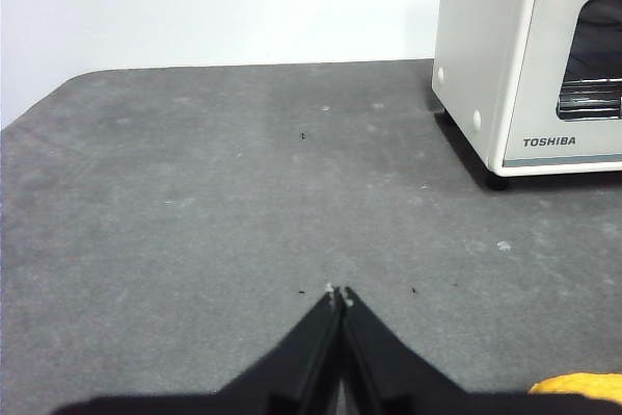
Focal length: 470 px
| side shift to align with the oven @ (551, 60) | Right by 14.5 cm. |
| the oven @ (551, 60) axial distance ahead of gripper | 23.7 cm. |
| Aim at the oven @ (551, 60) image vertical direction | Up. |
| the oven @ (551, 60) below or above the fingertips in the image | Above. |
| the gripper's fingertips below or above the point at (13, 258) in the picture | Below. |
